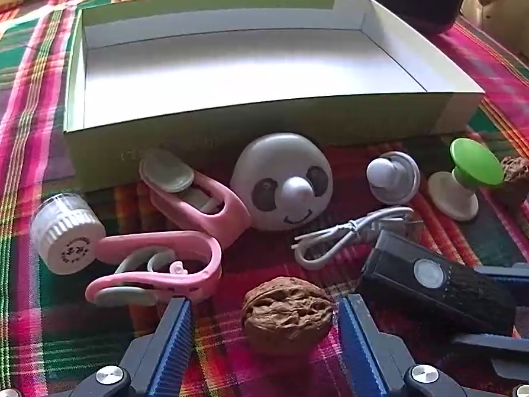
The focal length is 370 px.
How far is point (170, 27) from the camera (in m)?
0.239
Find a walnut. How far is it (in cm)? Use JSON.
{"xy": [287, 321], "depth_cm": 10.8}
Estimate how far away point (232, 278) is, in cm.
13.8
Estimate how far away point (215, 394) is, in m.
0.110
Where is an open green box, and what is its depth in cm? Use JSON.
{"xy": [266, 117], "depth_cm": 15.6}
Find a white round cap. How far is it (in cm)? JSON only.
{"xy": [65, 223], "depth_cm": 11.2}
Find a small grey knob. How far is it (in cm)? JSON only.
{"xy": [393, 179], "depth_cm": 15.9}
